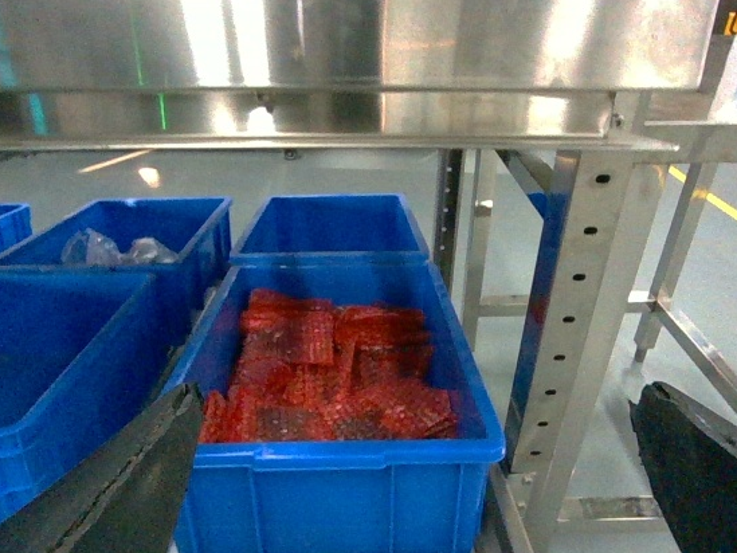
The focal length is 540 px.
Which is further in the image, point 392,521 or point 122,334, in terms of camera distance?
point 122,334

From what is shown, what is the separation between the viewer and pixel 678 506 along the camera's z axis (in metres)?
0.089

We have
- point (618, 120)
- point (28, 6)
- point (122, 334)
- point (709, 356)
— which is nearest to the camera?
point (28, 6)

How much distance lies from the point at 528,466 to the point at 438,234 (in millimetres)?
649

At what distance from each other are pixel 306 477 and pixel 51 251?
2.864 ft

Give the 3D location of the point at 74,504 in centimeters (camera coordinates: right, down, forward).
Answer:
(-3.8, 2.9, 6.9)

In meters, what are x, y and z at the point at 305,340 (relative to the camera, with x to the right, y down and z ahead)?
(-0.096, 0.096, 0.811)

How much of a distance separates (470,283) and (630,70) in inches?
37.73

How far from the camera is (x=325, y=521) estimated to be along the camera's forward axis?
0.539 m

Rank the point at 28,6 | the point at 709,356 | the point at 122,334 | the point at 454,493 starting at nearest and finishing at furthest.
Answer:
the point at 28,6 < the point at 454,493 < the point at 122,334 < the point at 709,356

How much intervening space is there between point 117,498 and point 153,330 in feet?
2.907

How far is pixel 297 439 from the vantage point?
1.999 feet

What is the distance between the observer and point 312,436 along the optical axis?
62.6cm

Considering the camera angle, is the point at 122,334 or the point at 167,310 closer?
the point at 122,334

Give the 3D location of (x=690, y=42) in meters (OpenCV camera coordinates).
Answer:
(0.164, -0.120, 0.275)

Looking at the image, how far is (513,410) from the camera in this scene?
0.642 m

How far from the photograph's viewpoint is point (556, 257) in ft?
1.636

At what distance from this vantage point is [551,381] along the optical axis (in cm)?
57.8

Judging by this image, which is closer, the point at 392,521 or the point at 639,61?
the point at 639,61

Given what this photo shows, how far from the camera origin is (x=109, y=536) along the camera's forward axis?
0.070m

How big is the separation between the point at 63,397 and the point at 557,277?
21.24 inches

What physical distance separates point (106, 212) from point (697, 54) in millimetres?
1337

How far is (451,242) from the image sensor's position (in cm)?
119.8
